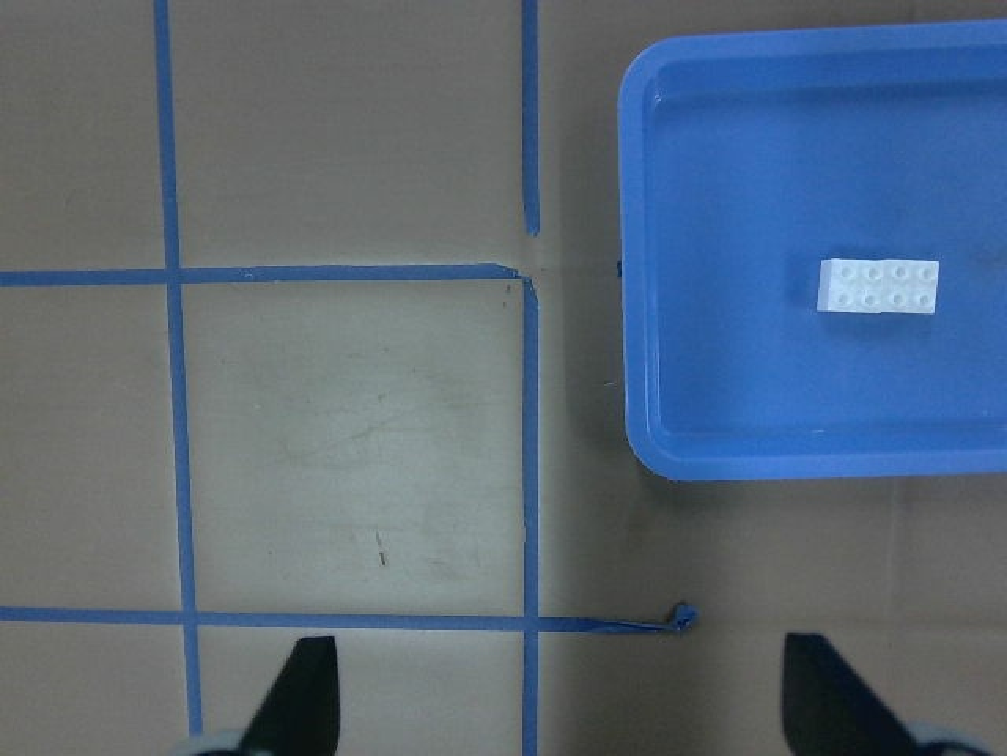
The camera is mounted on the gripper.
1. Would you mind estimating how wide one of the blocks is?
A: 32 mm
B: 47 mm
A
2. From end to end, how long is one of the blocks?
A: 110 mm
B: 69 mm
B
